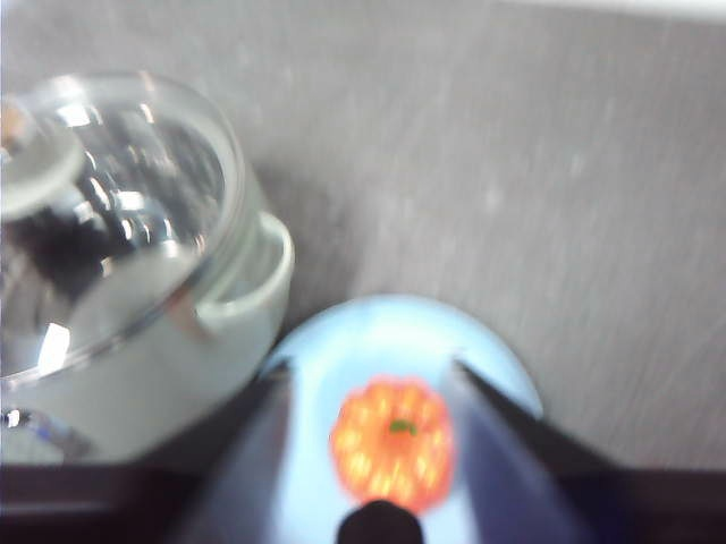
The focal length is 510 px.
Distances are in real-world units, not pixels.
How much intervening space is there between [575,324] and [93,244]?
1.260 feet

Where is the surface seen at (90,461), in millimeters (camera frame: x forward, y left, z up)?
(339, 186, -126)

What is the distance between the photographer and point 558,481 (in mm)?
74

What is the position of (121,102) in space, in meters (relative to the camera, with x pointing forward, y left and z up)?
(0.368, 0.179, 0.121)

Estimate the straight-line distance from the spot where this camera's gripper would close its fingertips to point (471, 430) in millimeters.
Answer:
34

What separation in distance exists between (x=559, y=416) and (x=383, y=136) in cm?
31.6

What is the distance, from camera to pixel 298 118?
0.55m

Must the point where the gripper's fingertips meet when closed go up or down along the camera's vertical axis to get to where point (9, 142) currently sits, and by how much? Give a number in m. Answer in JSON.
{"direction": "up", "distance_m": 0.097}

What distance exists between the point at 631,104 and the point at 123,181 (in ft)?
1.56

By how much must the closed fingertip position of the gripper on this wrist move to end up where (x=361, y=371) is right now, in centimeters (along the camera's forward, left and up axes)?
(24.3, 0.8, -4.9)

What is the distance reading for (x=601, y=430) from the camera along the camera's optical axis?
13.37 inches

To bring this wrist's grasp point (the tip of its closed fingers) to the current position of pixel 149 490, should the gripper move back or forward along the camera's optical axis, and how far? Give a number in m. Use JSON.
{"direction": "back", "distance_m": 0.075}

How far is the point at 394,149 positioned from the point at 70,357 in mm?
350

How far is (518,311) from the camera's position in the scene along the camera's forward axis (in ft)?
1.30

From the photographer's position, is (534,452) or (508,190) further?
(508,190)

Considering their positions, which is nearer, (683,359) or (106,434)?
(106,434)

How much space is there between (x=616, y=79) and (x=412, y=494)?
471mm

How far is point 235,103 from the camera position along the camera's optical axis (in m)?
0.58

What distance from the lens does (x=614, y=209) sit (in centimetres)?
44.1

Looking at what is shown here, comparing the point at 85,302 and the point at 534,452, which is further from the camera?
the point at 85,302

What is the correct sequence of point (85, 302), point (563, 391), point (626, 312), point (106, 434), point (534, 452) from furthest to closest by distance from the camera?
1. point (85, 302)
2. point (626, 312)
3. point (563, 391)
4. point (106, 434)
5. point (534, 452)

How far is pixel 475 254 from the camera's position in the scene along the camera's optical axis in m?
0.43

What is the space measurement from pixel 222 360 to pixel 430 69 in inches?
16.28

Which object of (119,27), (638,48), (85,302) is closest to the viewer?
(85,302)

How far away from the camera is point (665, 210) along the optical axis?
1.426 ft

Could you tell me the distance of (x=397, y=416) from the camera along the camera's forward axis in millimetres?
298

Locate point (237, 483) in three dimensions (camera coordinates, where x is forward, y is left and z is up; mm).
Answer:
(87, 23, -36)
